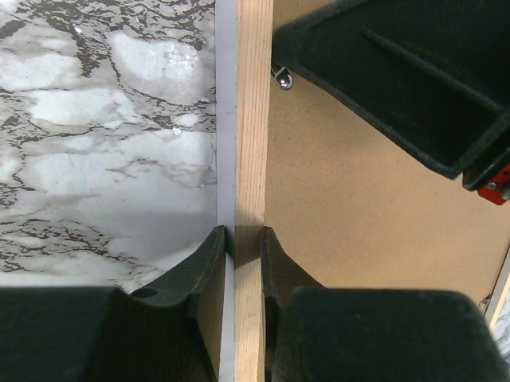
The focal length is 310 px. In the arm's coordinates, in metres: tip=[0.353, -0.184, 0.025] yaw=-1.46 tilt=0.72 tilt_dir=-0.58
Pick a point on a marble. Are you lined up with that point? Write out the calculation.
Marble: at (108, 146)
Going straight down, the gripper lands at: (243, 234)
Offset right in the image: about -0.051 m
Offset up in the image: about 0.045 m
Image right, in the arm's axes = (cos(yaw), sin(yaw)) = (cos(-1.46), sin(-1.46)) = (0.111, -0.994)
Image up, in the arm's axes = (-sin(yaw), cos(yaw)) = (0.994, 0.111)
Move = offset right * image right + offset up * image up = -0.051 * (0.111, -0.994) + 0.045 * (0.994, 0.111) = (0.039, 0.056) m
New position = tip + move = (0.353, -0.184) + (0.039, 0.056) = (0.392, -0.128) m
Distance to move = sqrt(0.039^2 + 0.056^2) = 0.068 m
Lined up (within 0.02 m)? 0.068 >= 0.02, so no
